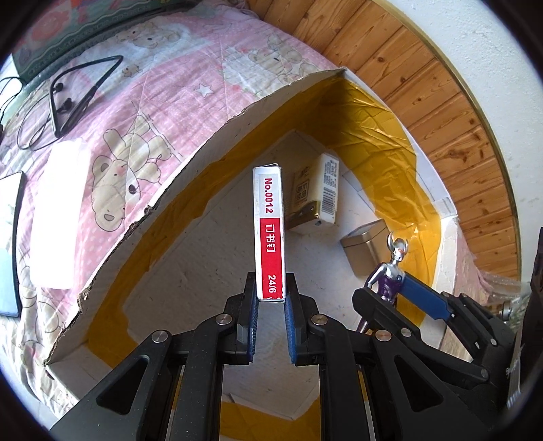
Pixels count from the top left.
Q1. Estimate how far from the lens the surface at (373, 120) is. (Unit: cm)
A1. 18.3

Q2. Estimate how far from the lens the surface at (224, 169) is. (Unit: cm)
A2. 14.2

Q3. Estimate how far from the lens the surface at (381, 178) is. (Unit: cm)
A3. 23.3

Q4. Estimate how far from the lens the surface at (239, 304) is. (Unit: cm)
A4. 9.1

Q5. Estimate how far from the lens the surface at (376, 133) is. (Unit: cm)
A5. 19.3

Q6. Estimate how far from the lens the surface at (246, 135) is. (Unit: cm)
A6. 12.7

